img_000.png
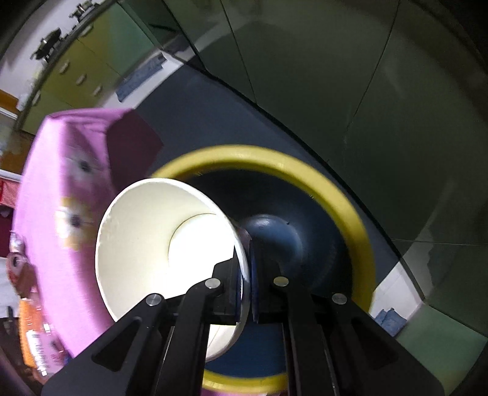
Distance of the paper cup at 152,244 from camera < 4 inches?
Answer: No
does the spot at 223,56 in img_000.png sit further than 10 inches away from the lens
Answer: Yes
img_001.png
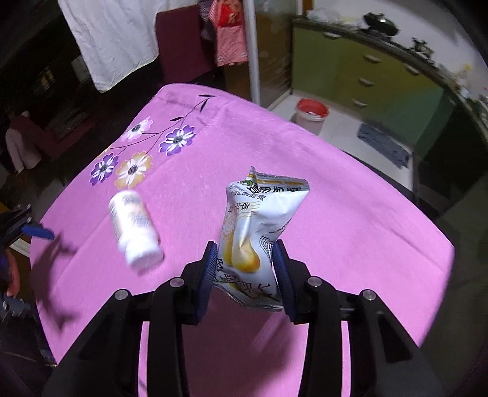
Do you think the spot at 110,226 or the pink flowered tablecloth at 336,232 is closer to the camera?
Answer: The pink flowered tablecloth at 336,232
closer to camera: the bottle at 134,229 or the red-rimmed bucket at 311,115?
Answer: The bottle
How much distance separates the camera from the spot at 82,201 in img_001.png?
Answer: About 9.7 inches
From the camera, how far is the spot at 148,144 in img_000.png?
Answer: About 16.2 inches
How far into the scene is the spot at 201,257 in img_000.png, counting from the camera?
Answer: About 6.3 inches
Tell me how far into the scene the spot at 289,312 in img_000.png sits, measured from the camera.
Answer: About 2.4 inches
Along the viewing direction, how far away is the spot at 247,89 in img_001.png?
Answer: About 46.9 inches
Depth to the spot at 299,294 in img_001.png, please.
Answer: About 2.8 inches
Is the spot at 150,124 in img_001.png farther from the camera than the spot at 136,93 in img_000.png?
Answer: No
